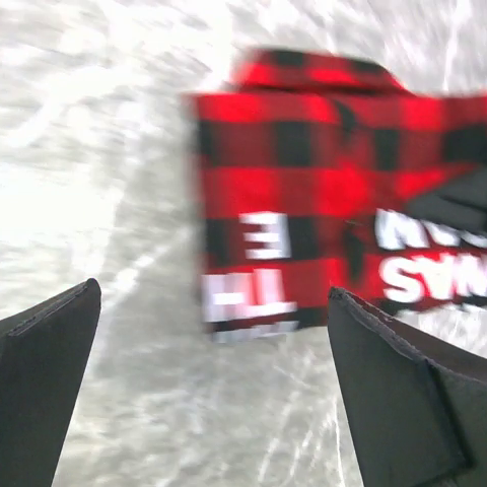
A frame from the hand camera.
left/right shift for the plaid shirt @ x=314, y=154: Right 8 centimeters
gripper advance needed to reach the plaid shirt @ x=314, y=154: 19 centimeters
